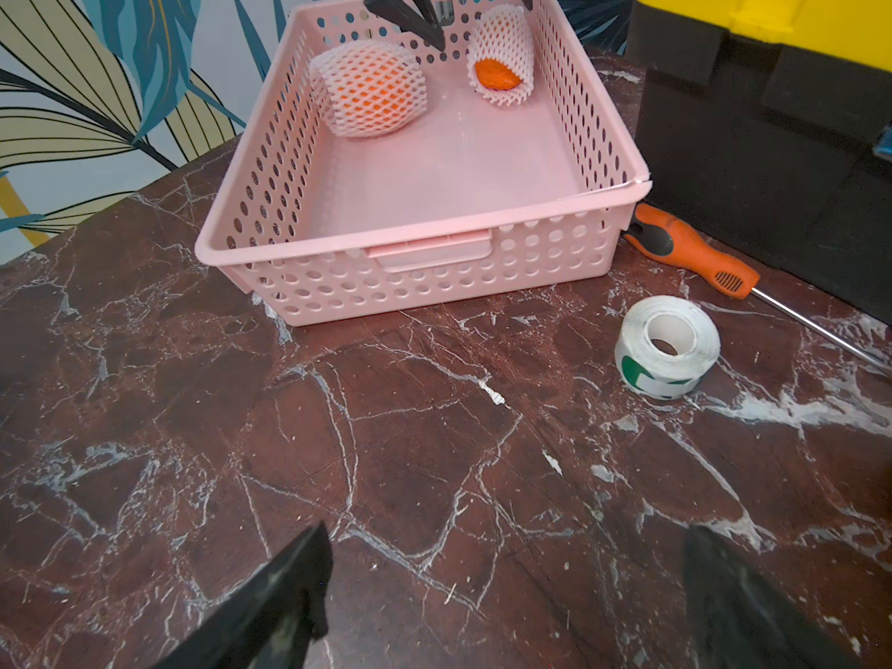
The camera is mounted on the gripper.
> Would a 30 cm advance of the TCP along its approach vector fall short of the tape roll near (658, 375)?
no
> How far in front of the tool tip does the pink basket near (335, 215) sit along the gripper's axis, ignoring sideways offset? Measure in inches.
about 11.1 in
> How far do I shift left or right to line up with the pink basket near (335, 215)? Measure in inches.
5.9 in to the left
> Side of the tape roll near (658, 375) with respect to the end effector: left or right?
right
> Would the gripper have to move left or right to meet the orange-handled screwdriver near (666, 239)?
right
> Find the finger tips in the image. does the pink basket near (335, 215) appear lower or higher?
higher
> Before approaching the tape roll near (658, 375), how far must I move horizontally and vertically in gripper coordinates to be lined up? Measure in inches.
3.3 in to the right / 1.2 in down
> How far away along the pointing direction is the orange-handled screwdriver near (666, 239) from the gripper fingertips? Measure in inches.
about 8.0 in
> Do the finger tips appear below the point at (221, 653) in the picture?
no
